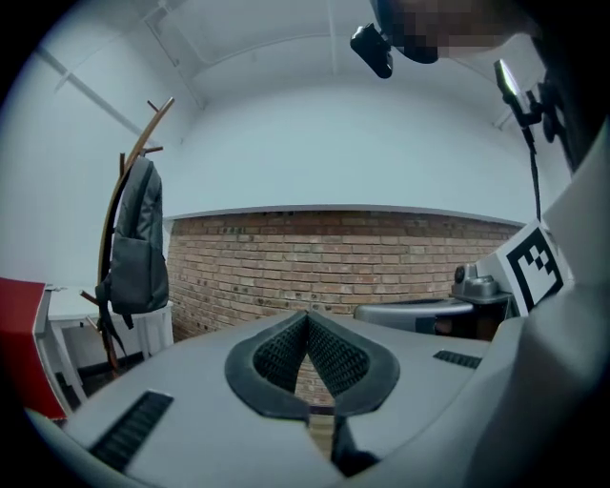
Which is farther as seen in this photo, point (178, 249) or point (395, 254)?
point (178, 249)

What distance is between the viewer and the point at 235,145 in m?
1.046

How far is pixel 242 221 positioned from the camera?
103.7cm

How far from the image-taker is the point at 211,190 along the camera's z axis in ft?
3.224

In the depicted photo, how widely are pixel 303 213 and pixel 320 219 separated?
0.128m

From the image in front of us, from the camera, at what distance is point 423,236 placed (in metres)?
0.838

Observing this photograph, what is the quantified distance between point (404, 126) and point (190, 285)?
224.9 cm

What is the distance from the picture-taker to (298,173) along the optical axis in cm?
89.4

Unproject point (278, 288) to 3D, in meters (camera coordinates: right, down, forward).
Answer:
(-0.183, 0.301, 0.914)

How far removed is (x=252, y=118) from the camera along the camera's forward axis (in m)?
1.100

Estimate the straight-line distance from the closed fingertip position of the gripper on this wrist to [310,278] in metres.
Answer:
0.807

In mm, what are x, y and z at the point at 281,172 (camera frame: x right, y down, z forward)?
(-169, -471, 914)

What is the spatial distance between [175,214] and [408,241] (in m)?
1.848

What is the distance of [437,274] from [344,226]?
0.732 meters

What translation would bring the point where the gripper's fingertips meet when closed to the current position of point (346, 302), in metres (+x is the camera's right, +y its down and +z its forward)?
(0.237, 0.319, 0.730)

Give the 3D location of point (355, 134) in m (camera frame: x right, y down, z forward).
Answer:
(0.359, -0.802, 0.901)

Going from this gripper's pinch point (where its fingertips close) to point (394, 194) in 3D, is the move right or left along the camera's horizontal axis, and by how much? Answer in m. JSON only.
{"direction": "right", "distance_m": 0.527}

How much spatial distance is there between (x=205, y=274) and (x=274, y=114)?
1.529 meters

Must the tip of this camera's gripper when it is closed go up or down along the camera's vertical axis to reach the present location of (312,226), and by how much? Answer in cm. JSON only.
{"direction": "up", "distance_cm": 16.1}

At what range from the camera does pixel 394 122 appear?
2.890ft

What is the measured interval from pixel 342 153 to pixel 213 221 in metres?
1.123

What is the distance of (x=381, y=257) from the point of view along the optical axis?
33.76 inches

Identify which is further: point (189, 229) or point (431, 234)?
point (189, 229)

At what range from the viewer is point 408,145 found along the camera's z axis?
83.1 centimetres

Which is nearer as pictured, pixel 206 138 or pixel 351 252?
pixel 351 252
